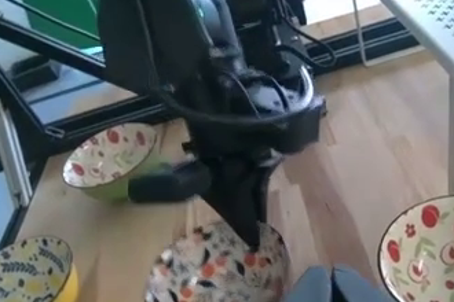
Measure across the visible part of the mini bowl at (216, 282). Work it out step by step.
Real size ≈ 11.8 cm
Edges: (150, 276), (283, 284)
Size in the image = √((283 − 150)² + (284 − 276)²) = 133 px
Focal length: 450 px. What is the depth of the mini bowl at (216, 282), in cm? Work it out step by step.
Distance = focal length × real size / size in the image = 450 × 11.8 / 133 = 39.9 cm
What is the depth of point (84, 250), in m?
0.508
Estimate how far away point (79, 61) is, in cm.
58.9
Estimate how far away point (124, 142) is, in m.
0.584
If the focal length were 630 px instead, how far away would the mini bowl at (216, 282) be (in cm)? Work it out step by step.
Distance = focal length × real size / size in the image = 630 × 11.8 / 133 = 55.9 cm
